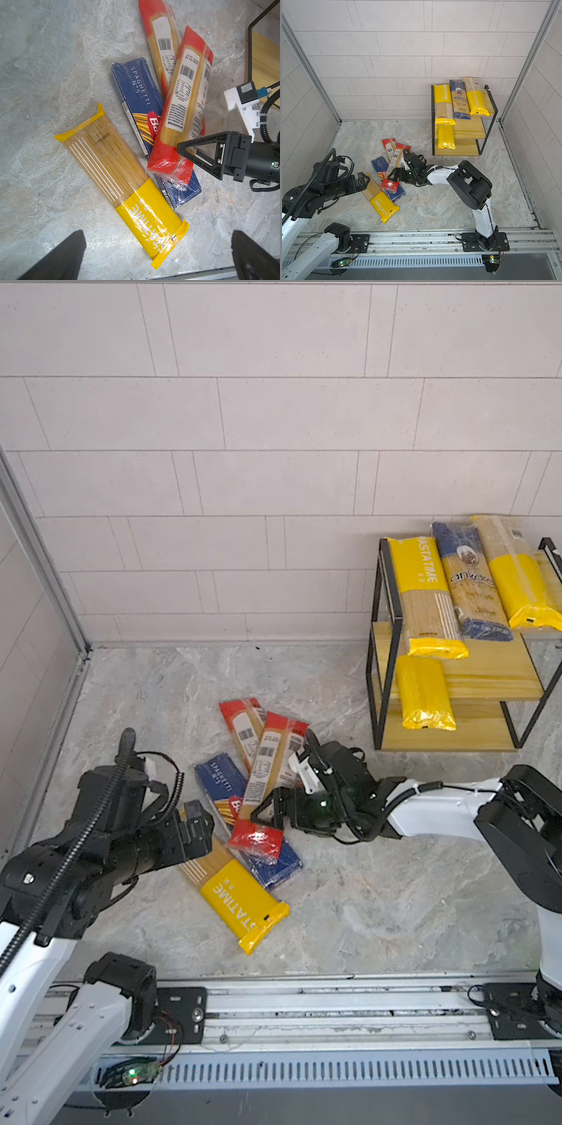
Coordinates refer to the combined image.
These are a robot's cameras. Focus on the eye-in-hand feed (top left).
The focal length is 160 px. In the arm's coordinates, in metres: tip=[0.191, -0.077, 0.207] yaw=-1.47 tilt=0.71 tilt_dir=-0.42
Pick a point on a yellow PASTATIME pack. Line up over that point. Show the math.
Yellow PASTATIME pack: pixel (115, 174)
Going straight down, the gripper lands at: (117, 193)
Gap right in the image ≈ -0.003 m
Gap up in the image ≈ 0.028 m
Image right, in the arm's axes = (cos(yaw), sin(yaw)) = (cos(-1.47), sin(-1.47)) = (0.101, -0.995)
Image up, in the arm's axes = (-sin(yaw), cos(yaw)) = (0.995, 0.101)
Move = gap right × image right + gap up × image up = -0.003 × (0.101, -0.995) + 0.028 × (0.995, 0.101) = (0.028, 0.006) m
Goal = tip + move = (0.191, -0.077) + (0.028, 0.006) = (0.219, -0.071) m
Length of the move = √(0.028² + 0.006²) = 0.029 m
Lined up already (within 0.02 m)? 0.029 ≥ 0.02, so no
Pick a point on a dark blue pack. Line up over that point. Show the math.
Dark blue pack: pixel (135, 92)
Going straight down, the gripper lands at: (117, 193)
Gap right in the image ≈ 0.026 m
Gap up in the image ≈ 0.164 m
Image right, in the arm's axes = (cos(yaw), sin(yaw)) = (cos(-1.47), sin(-1.47)) = (0.101, -0.995)
Image up, in the arm's axes = (-sin(yaw), cos(yaw)) = (0.995, 0.101)
Move = gap right × image right + gap up × image up = 0.026 × (0.101, -0.995) + 0.164 × (0.995, 0.101) = (0.166, -0.009) m
Goal = tip + move = (0.191, -0.077) + (0.166, -0.009) = (0.357, -0.086) m
Length of the move = √(0.166² + (-0.009)²) = 0.166 m
Lined up already (within 0.02 m)? 0.166 ≥ 0.02, so no
